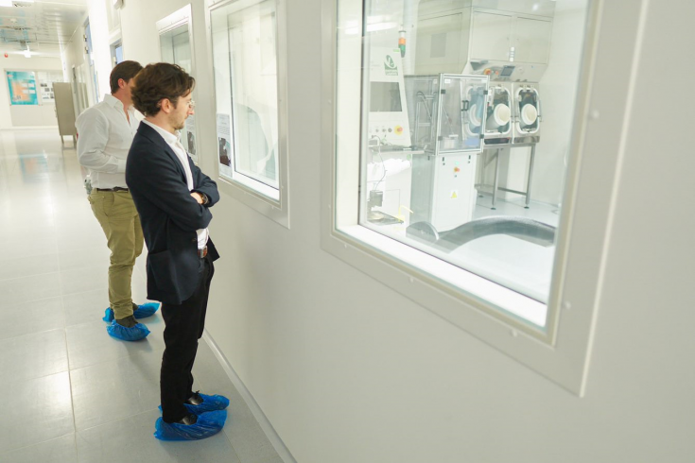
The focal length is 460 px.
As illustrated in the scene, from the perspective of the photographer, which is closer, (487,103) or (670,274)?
(670,274)

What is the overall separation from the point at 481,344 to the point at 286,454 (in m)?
1.56

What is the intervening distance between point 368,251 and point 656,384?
0.82 m

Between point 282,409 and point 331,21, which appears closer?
point 331,21

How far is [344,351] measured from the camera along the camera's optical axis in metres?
1.64

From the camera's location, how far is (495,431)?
41.8 inches

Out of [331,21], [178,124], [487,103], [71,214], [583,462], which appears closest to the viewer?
[583,462]

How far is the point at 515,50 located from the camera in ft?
9.39

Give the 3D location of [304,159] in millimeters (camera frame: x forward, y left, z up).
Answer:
(1749, 164, 273)

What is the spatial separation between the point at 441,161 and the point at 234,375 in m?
1.89

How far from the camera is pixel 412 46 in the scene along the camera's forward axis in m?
2.04

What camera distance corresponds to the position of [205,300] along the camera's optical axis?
90.0 inches

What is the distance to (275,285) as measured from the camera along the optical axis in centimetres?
212

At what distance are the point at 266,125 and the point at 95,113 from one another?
140 centimetres

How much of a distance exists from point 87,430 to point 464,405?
215 centimetres

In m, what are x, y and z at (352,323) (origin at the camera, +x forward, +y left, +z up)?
(1.57, -0.02, -0.31)

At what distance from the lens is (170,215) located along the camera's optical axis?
1.91 m

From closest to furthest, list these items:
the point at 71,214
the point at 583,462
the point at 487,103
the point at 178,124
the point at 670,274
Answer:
the point at 670,274
the point at 583,462
the point at 178,124
the point at 487,103
the point at 71,214

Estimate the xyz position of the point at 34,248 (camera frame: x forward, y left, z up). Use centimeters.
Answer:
(514, 347, -19)

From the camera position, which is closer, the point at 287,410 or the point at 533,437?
the point at 533,437

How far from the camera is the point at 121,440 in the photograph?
2.34 m

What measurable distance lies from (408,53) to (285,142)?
63 cm

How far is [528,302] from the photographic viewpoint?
1.02 m
